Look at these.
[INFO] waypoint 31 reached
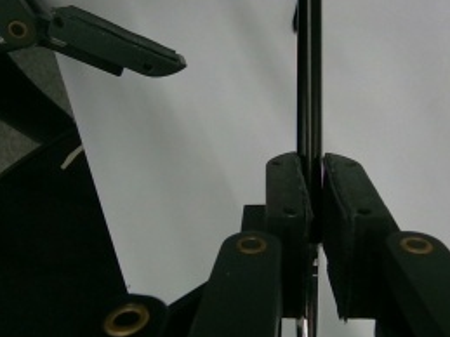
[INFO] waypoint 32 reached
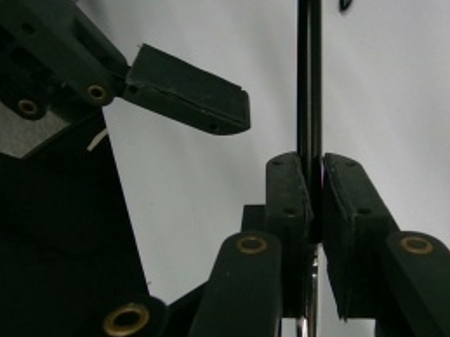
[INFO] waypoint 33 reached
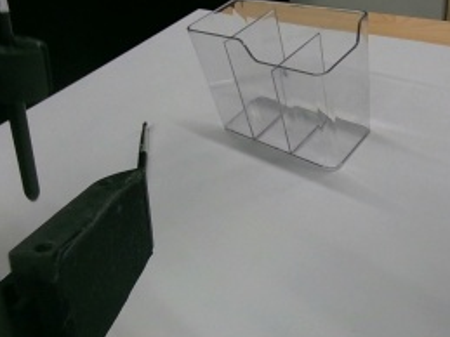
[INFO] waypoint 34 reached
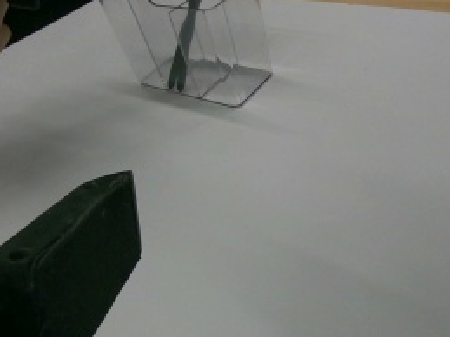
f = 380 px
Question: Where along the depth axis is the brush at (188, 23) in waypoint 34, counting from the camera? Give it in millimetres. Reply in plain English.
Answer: Approximately 279 millimeters.

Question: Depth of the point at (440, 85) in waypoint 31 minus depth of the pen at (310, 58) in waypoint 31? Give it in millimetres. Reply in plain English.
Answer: Roughly 111 millimeters.

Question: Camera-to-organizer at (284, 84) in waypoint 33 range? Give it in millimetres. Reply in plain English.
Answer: 253 millimeters or so.

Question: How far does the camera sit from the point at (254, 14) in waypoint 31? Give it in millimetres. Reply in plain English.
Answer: 250 millimeters from the camera.

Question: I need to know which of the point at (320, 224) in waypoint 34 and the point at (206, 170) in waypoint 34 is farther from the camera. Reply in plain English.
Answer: The point at (206, 170) in waypoint 34, it's more distant.

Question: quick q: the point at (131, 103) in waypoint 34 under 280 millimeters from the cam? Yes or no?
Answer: No

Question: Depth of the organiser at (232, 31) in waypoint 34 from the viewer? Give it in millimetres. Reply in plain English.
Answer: Looks like 282 millimeters.

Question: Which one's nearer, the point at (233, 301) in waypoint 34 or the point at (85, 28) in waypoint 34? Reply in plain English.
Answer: That's the point at (233, 301) in waypoint 34.

